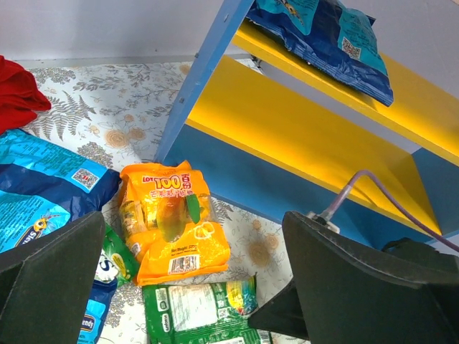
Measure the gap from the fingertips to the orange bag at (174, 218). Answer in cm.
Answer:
Roughly 27.9 cm
